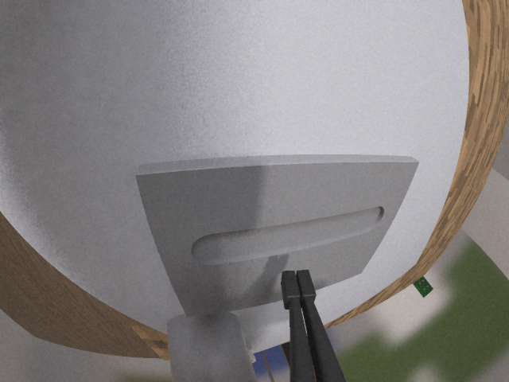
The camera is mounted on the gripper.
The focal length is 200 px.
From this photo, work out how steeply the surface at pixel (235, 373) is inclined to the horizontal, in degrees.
90
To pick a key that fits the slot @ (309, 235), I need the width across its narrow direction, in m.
0.027
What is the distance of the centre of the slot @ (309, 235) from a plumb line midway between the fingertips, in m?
0.022
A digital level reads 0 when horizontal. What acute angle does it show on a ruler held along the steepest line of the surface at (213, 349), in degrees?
90
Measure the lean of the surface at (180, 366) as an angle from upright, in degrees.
0
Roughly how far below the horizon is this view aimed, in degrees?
54
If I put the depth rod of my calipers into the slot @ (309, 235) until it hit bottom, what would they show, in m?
0.004
